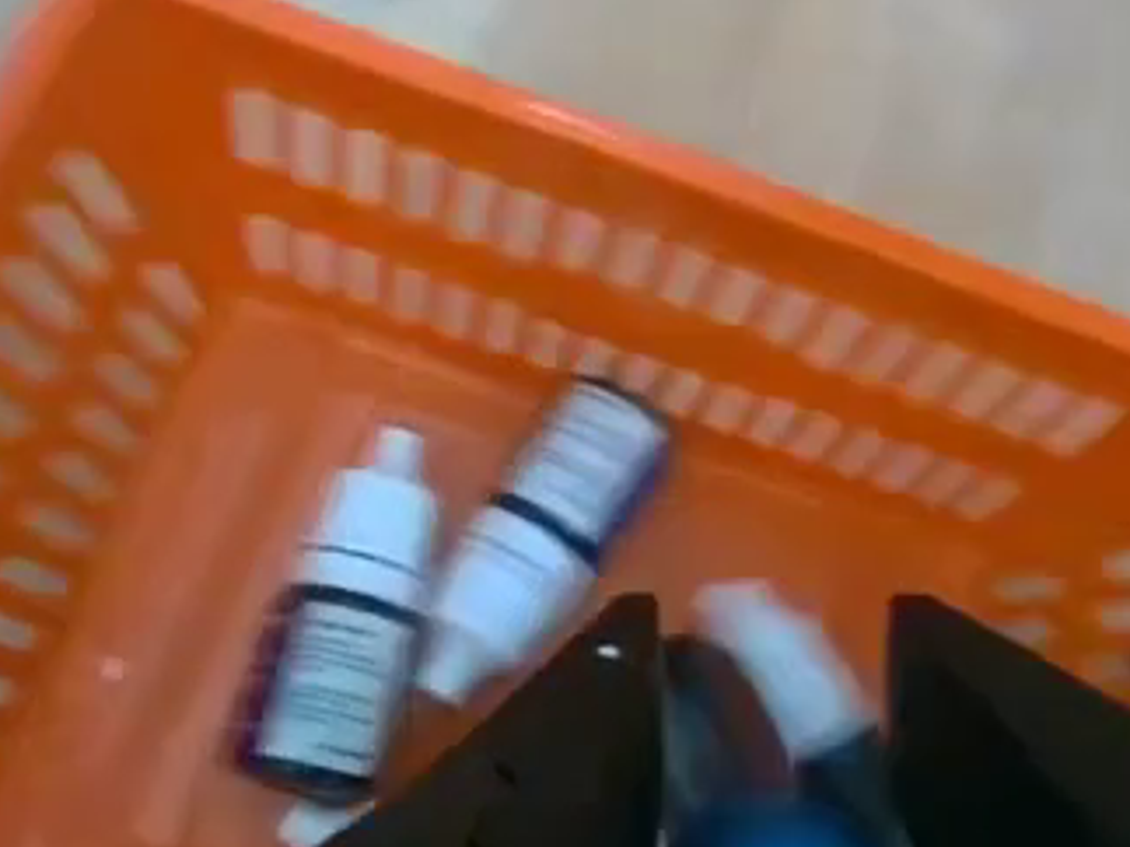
Input: Suppose a fan blew on the orange basket at pixel (x=271, y=243) from the side that faces the centre of the picture. Which way would it get pushed, right or left?
Output: left
Input: Would the test x < width / 2 evaluate to true for the small bottle at pixel (x=348, y=614)?
Output: yes
Input: If the picture stays fixed, which way must the frame move to put the orange basket at pixel (x=271, y=243) in the centre, right or left?
Output: left
